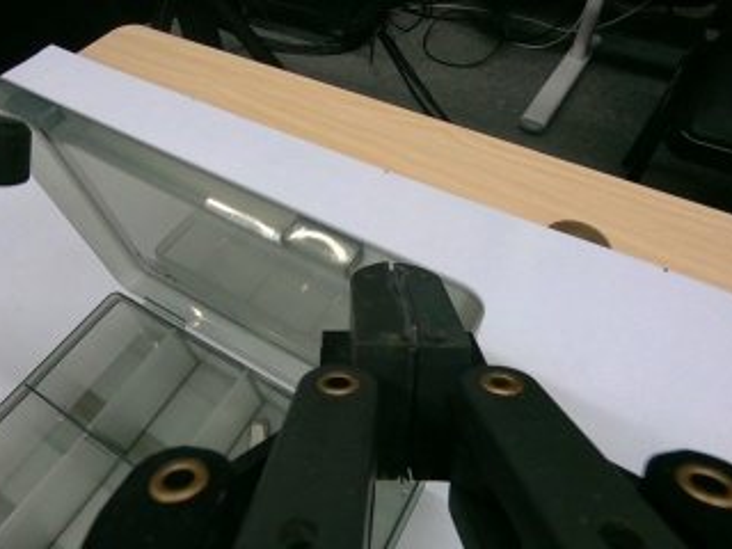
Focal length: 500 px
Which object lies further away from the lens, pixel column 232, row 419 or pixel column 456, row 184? Pixel column 456, row 184.
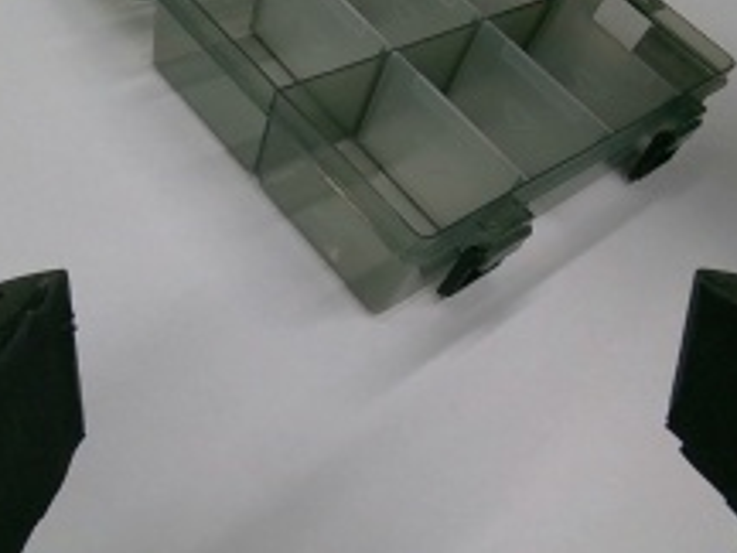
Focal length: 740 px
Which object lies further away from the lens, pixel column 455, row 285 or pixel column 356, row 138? Pixel column 356, row 138.
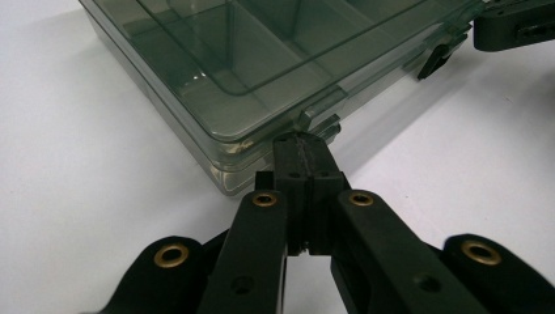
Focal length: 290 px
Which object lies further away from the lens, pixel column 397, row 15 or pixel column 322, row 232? Pixel column 397, row 15.
